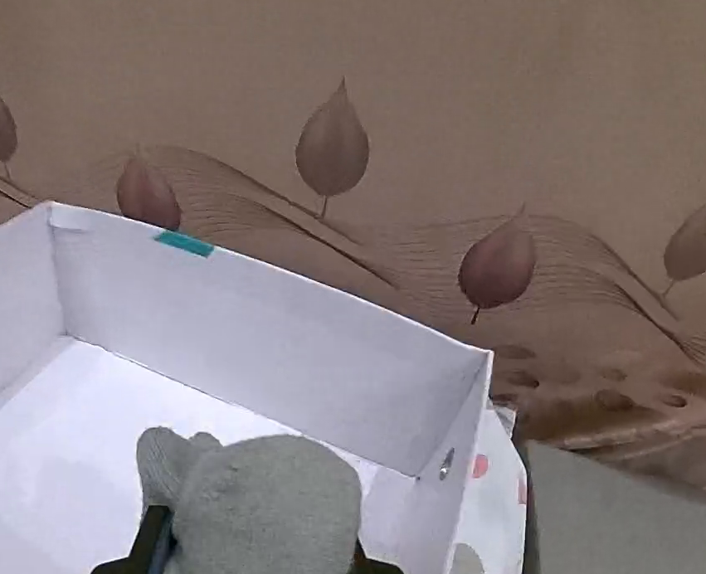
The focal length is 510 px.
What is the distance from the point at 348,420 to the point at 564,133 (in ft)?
0.805

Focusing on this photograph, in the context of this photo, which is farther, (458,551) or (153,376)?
(153,376)

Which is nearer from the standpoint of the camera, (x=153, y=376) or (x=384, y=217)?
(x=153, y=376)

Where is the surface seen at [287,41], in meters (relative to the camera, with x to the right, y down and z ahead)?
(-0.036, -0.168, 0.316)

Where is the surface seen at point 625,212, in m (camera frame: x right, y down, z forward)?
(0.208, -0.064, 0.346)

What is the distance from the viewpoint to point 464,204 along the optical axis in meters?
0.375

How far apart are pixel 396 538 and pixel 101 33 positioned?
392 mm

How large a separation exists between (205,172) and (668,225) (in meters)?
0.364

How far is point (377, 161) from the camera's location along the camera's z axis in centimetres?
36.7

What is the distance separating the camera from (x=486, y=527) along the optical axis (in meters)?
0.302

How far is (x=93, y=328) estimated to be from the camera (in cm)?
33.0

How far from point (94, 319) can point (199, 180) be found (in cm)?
14.0

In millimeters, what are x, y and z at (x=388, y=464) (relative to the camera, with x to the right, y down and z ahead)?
(25, 112, 313)

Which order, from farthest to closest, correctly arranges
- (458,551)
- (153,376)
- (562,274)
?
1. (562,274)
2. (153,376)
3. (458,551)

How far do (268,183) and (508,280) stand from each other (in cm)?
20.5

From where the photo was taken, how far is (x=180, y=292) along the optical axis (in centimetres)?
29.6

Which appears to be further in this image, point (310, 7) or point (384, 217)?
point (384, 217)

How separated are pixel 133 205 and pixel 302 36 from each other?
208 millimetres

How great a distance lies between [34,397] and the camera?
28.9 centimetres

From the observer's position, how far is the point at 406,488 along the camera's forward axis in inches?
12.01

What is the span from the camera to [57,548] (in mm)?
211

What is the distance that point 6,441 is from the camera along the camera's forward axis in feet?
0.834

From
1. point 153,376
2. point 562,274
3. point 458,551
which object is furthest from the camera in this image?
point 562,274
